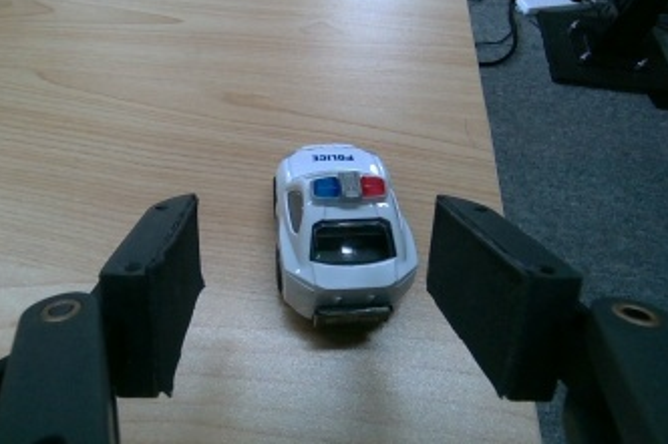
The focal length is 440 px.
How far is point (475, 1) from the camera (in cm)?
137.9
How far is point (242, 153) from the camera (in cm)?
18.0
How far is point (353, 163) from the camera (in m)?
0.15
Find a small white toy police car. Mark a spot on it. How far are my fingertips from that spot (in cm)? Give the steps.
Where the fingertips would meet: at (311, 228), depth ≈ 11.2 cm
Small white toy police car: at (347, 260), depth ≈ 12.5 cm
Forward = object depth - fingertip depth = 12.5 - 11.2 = 1.3 cm
Right of the fingertips ≈ 1.1 cm
Down from the fingertips ≈ 1.0 cm
Total distance = sqrt(forward^2 + right^2 + down^2) = sqrt(1.3^2 + 1.1^2 + 1.0^2) = 2.0 cm
